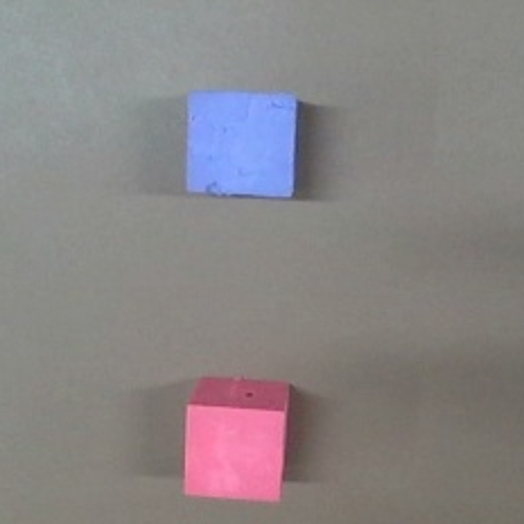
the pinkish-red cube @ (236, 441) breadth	0.062m
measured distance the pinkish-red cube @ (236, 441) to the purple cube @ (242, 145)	0.179m
